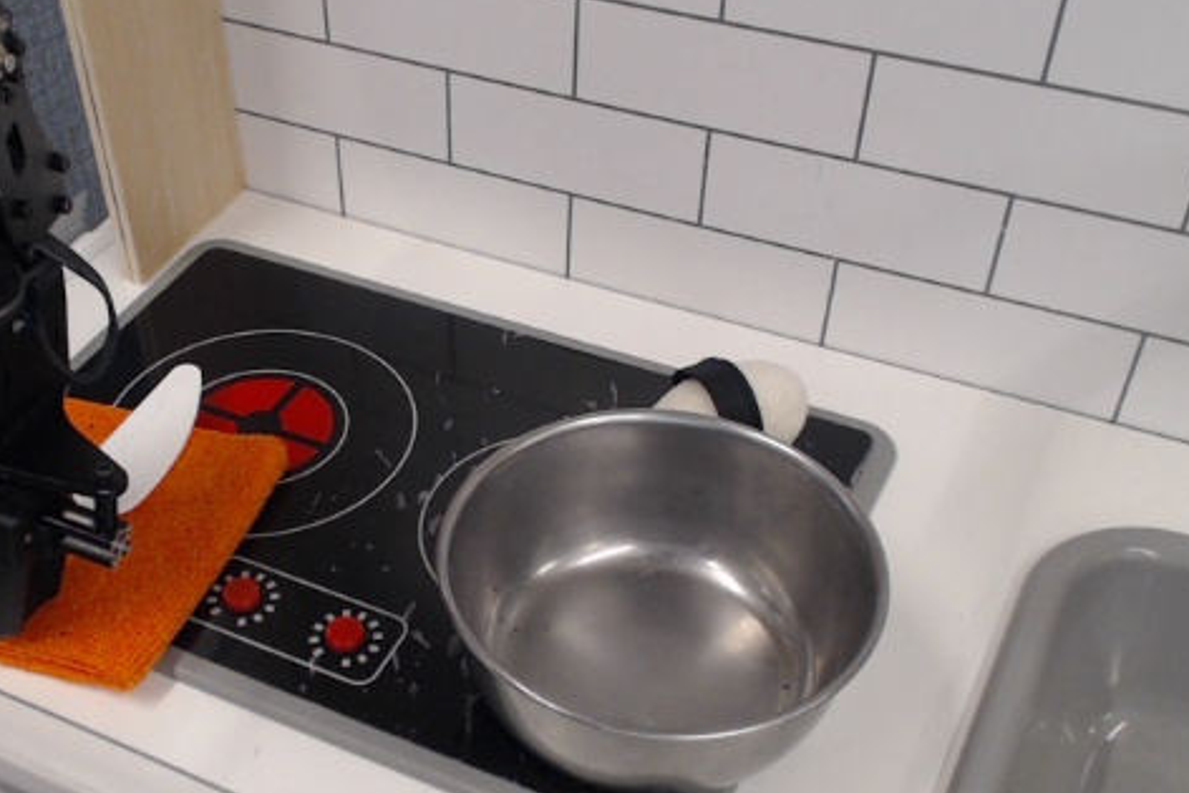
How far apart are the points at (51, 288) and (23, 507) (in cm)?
6.0
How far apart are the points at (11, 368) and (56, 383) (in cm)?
2.6
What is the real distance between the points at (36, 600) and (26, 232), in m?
0.119
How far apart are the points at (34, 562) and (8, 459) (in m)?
0.031
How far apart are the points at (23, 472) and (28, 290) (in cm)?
4.8
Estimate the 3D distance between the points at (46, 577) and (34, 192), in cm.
12.3
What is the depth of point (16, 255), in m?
0.383
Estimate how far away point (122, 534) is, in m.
0.424
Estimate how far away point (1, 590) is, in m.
0.433
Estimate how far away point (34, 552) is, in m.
0.424
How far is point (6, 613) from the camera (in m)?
0.439
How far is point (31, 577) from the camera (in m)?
0.427
